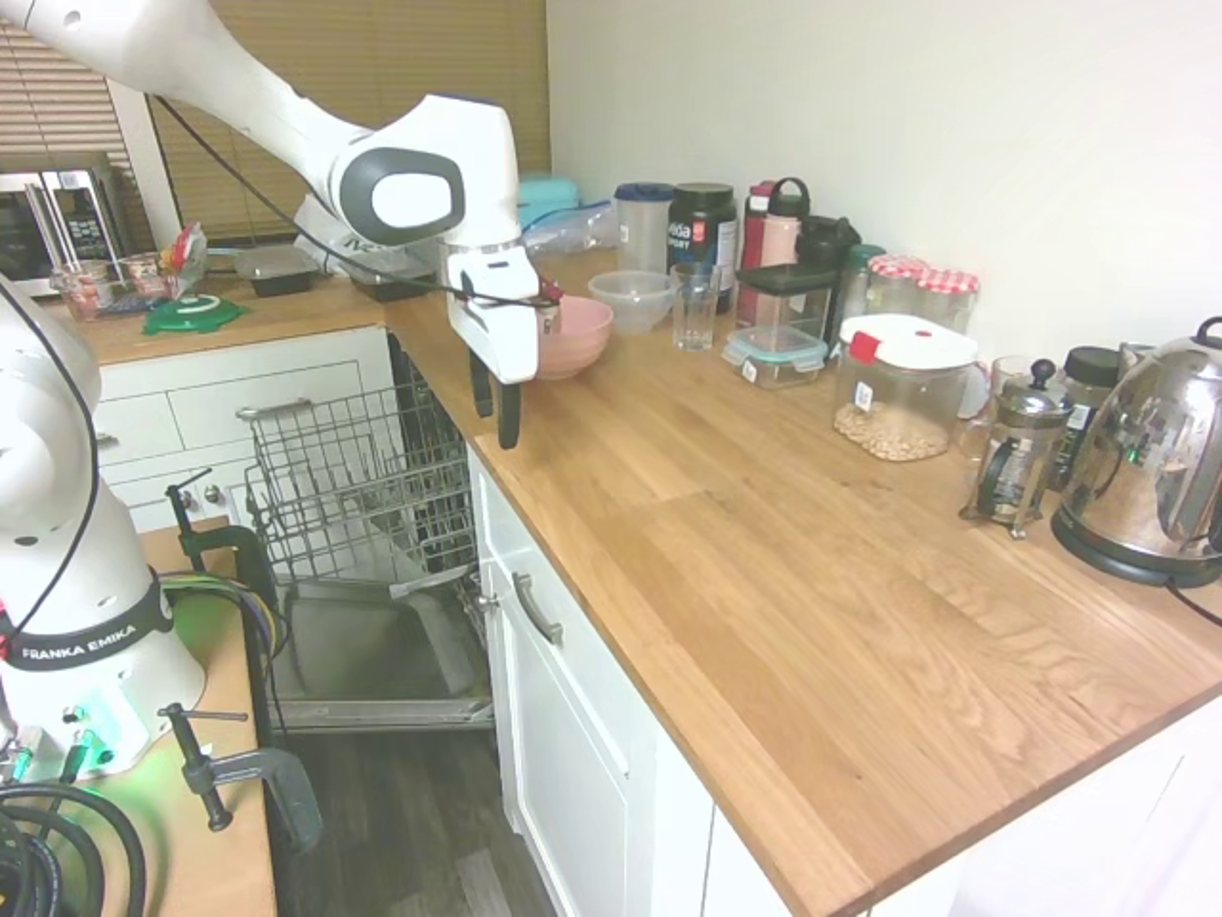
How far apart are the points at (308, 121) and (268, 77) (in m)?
0.05
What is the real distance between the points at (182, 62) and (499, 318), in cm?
30.9
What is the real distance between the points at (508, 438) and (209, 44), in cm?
43.5
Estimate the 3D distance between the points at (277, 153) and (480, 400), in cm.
32.7
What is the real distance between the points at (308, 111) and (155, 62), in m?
0.17
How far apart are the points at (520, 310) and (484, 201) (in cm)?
10.7
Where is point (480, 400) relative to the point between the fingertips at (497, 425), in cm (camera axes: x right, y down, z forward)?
-2.4, -3.1, 2.1
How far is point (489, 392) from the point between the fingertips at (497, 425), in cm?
4.7
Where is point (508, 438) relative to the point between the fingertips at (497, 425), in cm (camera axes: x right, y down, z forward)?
1.9, 1.7, -4.1
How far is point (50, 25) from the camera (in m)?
0.50
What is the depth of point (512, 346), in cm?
71.3
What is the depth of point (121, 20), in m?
0.50
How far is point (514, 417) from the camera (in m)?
0.80
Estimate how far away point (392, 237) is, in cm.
66.1
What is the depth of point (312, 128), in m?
0.70
